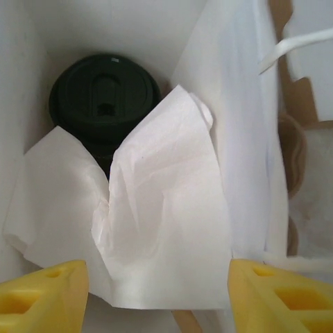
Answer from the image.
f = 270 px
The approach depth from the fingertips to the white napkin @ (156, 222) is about 5 cm.
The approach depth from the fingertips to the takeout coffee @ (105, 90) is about 14 cm.
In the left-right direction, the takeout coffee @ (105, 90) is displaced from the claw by 4 cm left.
